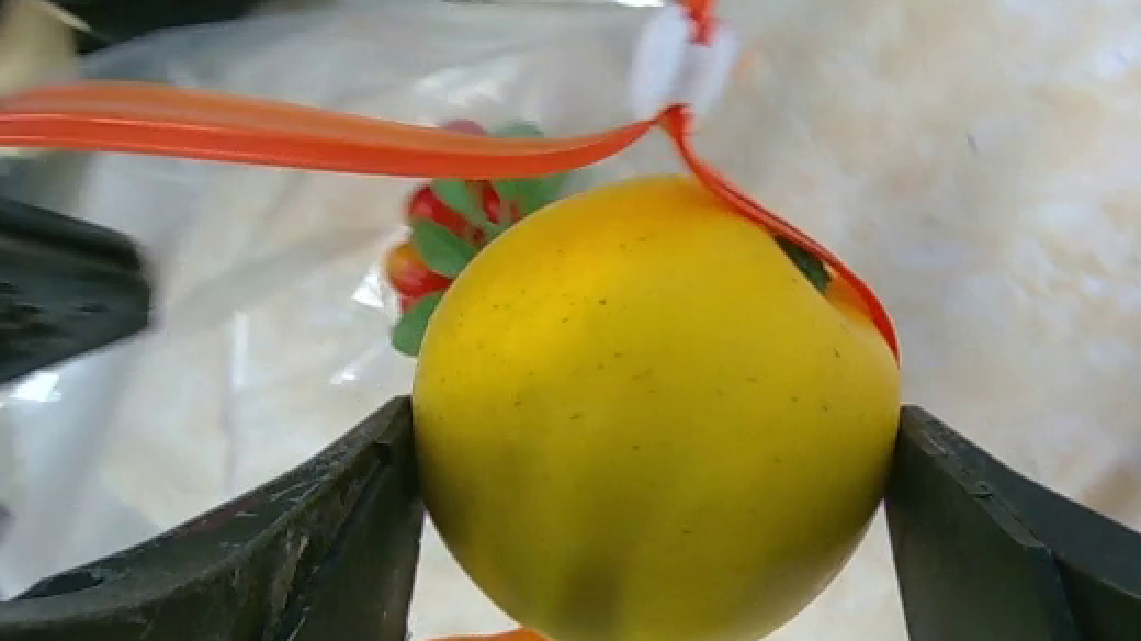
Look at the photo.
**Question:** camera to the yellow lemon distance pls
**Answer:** It's about 113 mm away.

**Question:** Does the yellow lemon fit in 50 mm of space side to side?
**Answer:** nope

